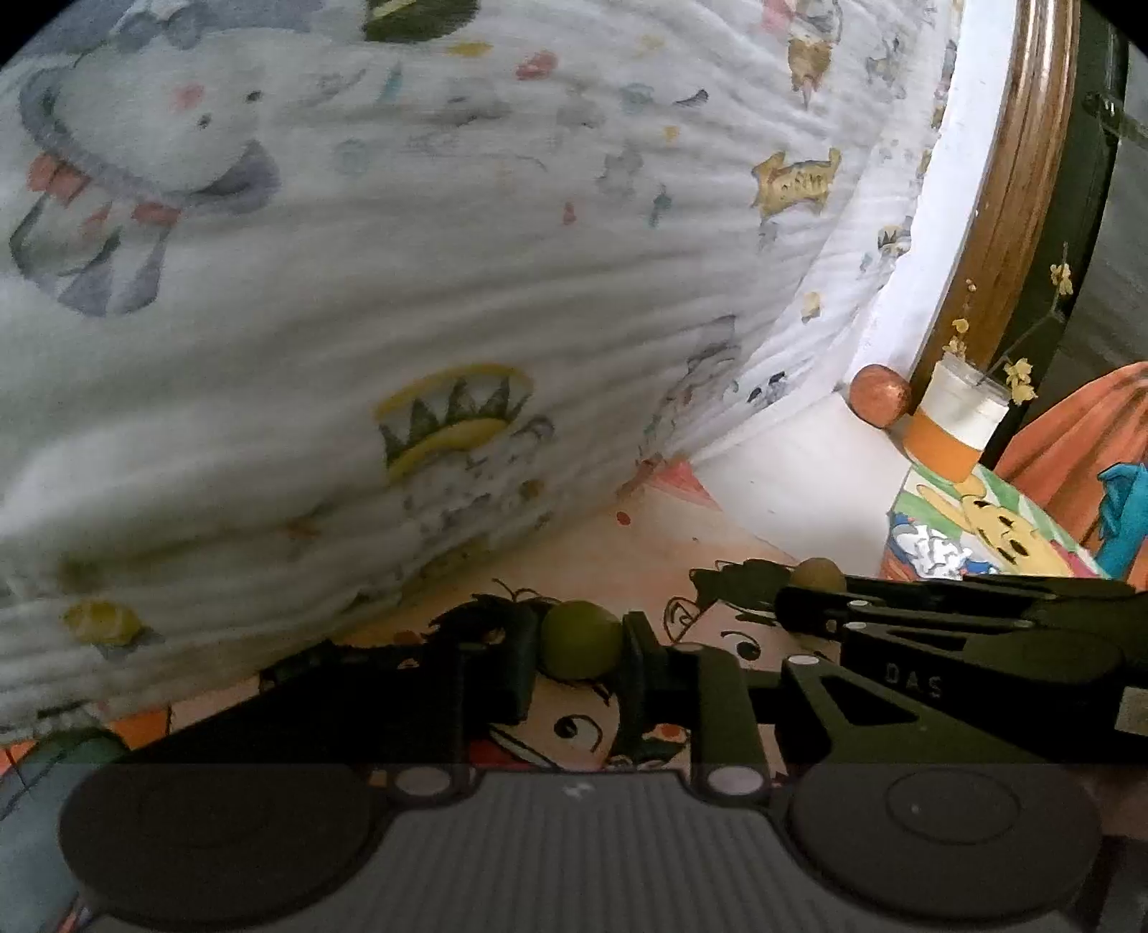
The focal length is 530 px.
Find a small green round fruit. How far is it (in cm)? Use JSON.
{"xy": [580, 639], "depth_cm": 14.8}
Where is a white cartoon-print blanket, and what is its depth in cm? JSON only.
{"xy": [360, 289], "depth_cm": 7.3}
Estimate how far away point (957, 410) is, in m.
0.384
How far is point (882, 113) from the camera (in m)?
0.166
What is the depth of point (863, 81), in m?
0.137
